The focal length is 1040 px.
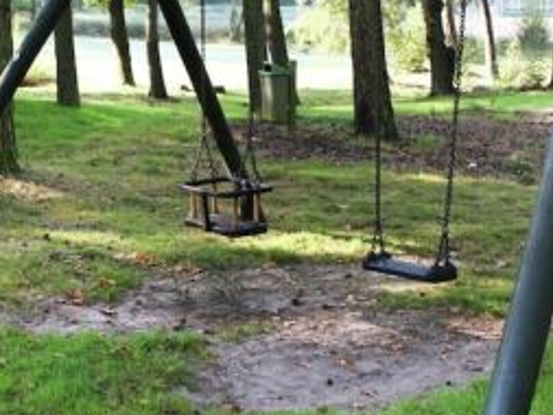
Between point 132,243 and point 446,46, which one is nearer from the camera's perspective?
point 132,243

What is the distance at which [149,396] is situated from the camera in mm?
4784

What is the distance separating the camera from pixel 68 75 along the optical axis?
1658cm

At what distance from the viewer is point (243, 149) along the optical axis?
12.4 metres

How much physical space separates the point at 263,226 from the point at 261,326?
839mm

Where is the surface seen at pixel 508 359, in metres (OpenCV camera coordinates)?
(0.74, 0.49, 3.51)

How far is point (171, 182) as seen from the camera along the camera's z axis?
34.2 ft

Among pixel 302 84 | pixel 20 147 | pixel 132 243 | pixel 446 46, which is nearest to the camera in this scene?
pixel 132 243

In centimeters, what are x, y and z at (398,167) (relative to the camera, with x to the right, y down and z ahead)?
(138, -47, 1203)

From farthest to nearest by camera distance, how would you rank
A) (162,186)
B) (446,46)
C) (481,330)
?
1. (446,46)
2. (162,186)
3. (481,330)

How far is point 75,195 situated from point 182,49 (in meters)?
2.35

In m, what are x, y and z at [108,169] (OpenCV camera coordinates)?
(-1.79, -0.40, 10.95)

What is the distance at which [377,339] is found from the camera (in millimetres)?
5917

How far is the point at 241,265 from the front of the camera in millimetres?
7386

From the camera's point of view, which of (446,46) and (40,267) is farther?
(446,46)

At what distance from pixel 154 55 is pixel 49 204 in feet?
38.3

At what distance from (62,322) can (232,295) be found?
4.10 feet

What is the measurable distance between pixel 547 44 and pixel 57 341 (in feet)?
109

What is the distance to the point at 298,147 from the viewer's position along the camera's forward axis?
13.1m

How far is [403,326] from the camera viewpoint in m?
6.16

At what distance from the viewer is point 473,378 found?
5.26m

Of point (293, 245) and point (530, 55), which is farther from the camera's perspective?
point (530, 55)

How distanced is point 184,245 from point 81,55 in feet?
113
